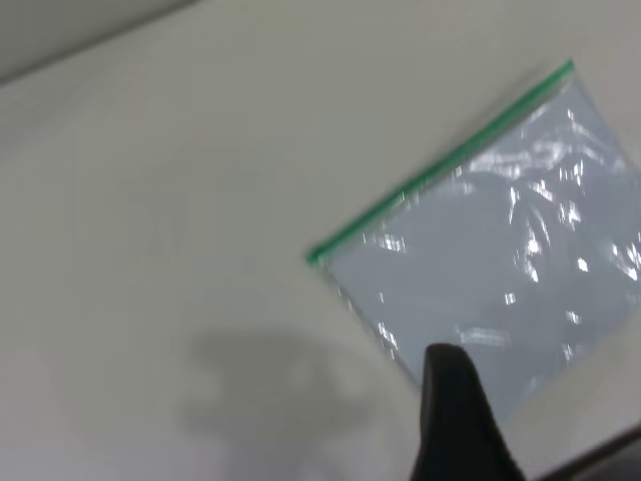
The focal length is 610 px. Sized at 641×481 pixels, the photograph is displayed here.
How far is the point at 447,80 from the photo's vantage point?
49.7cm

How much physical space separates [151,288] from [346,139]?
0.190 m

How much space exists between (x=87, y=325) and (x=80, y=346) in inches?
0.64

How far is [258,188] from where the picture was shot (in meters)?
0.479

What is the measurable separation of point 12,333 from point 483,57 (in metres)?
0.424

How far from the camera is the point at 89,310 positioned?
18.40 inches

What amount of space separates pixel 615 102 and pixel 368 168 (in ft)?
0.689

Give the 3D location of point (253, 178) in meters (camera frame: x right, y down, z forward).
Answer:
(-0.057, -0.054, 0.479)

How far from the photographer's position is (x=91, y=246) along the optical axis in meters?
0.471

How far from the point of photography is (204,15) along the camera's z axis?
19.11 inches

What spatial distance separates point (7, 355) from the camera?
0.460 meters

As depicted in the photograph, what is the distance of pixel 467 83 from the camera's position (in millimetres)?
498

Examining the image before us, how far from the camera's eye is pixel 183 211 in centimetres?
47.5

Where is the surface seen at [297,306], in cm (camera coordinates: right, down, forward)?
(-2.3, 4.5, 47.3)

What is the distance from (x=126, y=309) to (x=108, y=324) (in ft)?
0.057

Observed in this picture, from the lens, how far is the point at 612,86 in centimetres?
50.5

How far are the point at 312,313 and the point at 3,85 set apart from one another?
11.56 inches

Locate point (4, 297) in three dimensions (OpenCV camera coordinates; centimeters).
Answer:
(-24.1, 3.7, 46.3)
